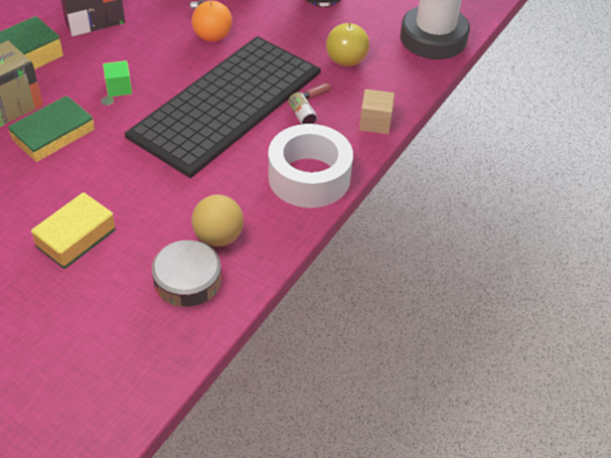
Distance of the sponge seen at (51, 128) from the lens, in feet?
Approximately 4.0 ft.

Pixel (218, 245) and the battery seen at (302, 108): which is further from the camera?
Probably the battery seen at (302, 108).

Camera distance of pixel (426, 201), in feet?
Depth: 7.8 ft.

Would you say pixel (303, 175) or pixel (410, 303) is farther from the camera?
Looks like pixel (410, 303).

